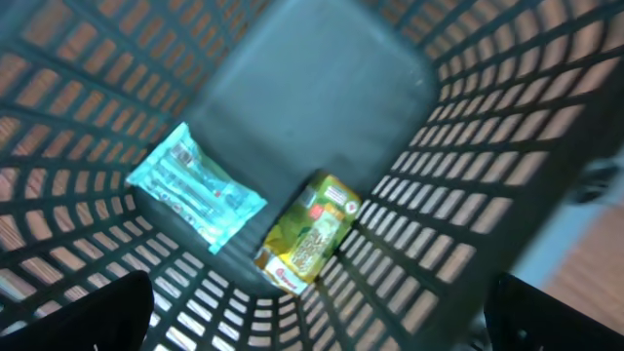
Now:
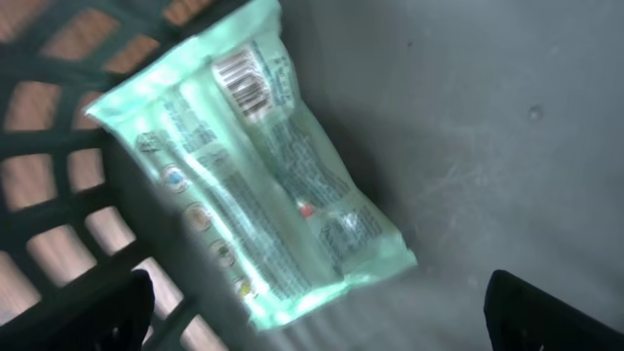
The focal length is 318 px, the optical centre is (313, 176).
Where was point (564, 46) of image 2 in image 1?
[291, 111]
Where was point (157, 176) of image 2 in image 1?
[157, 197]
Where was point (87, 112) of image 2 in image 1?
[123, 182]
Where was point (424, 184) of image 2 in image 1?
[261, 172]
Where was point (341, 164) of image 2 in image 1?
[225, 173]
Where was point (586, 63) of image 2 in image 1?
[301, 115]
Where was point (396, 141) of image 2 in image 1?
[245, 160]
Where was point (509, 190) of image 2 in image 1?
[293, 165]
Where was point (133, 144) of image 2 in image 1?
[145, 188]
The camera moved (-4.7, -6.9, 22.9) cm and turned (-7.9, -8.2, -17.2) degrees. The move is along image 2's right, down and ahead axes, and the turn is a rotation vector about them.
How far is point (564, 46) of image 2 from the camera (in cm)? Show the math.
Same point in image 1: (291, 111)
Lens distortion: small
Corrected for the turn = (291, 111) rotated by (7.9, 8.2, 17.2) degrees = (364, 67)
Shift in x = 364 - 564 = -200 px
Pixels from centre = 364 - 313 = 51 px
Depth = (focal length * move right - pixels from centre * move ahead) / shift = (318 * (-4.7) - 51 * 22.9) / (-200) = (-1494.6 - 1167.9) / (-200) = -2662.5 / (-200) = 13.3 cm
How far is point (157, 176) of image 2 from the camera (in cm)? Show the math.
Same point in image 1: (157, 197)
Lens distortion: small
Corrected for the turn = (157, 197) rotated by (7.9, 8.2, 17.2) degrees = (215, 115)
Shift in y = 115 - 176 = -61 px
Pixels from centre = 115 - 176 = -61 px
Depth = (focal length * move down - pixels from centre * move ahead) / shift = (318 * (-6.9) - (-61) * 22.9) / (-61) = (-2194.2 - (-1396.9)) / (-61) = -797.3 / (-61) = 13.1 cm
